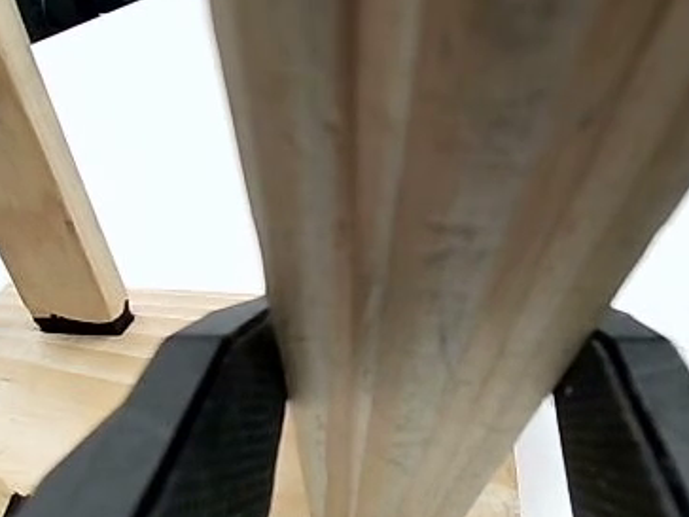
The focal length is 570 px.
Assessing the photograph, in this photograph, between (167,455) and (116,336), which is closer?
(167,455)

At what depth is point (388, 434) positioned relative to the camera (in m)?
0.09

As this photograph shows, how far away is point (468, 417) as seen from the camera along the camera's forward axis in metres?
0.08

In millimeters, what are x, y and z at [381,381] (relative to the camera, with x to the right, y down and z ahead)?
(5, 17, 77)

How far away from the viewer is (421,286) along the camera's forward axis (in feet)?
0.20

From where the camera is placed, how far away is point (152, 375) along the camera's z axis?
7.1 cm

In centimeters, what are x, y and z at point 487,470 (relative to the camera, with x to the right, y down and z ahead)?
(2.6, 3.8, 10.2)

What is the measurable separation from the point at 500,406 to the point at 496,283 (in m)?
0.03

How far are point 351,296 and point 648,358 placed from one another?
37mm

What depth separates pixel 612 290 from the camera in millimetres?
61

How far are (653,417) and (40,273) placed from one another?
222 mm

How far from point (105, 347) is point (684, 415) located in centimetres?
22.2

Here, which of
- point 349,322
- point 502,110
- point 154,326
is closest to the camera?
point 502,110

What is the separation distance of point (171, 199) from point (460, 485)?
0.31 metres

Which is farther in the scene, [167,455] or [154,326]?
[154,326]

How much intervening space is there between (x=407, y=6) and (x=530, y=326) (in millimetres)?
40

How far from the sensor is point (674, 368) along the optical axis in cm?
6.4

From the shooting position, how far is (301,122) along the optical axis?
0.168 ft

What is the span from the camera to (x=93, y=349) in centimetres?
23.7

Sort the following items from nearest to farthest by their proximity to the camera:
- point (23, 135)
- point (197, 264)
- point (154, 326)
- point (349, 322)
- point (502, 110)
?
1. point (502, 110)
2. point (349, 322)
3. point (23, 135)
4. point (154, 326)
5. point (197, 264)

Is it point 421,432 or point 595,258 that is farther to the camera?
point 421,432

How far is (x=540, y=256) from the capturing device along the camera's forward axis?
5.7 cm

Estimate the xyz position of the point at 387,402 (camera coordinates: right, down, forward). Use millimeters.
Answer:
(6, 21, 82)
